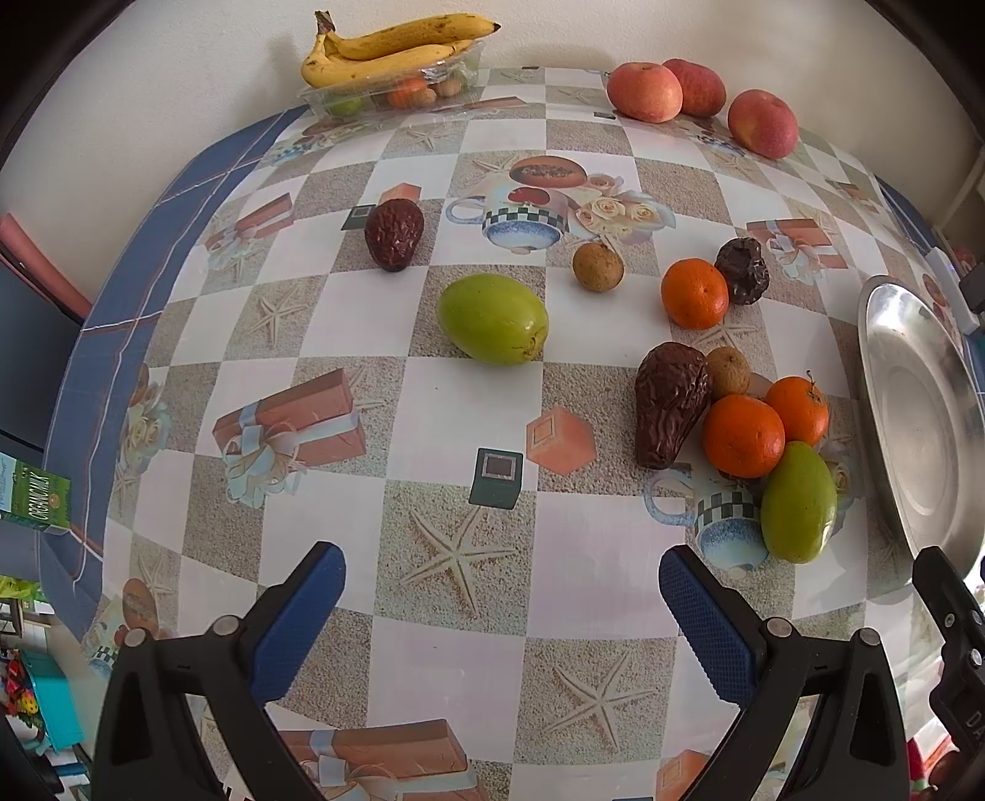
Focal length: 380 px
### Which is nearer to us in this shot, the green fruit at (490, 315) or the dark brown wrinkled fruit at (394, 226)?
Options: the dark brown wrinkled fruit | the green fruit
the green fruit

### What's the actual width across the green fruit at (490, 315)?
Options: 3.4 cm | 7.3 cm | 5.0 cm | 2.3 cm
5.0 cm

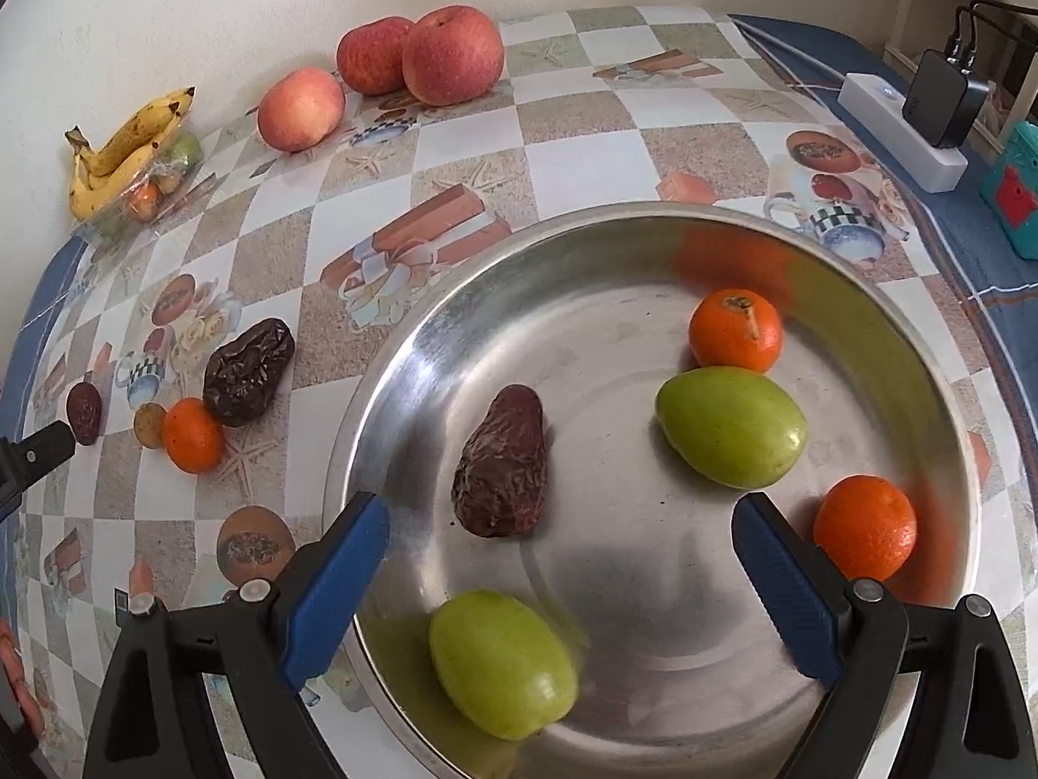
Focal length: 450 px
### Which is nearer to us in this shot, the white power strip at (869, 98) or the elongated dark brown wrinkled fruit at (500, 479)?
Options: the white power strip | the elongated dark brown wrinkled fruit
the elongated dark brown wrinkled fruit

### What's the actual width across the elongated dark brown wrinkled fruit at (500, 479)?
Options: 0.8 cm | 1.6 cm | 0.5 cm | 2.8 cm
2.8 cm

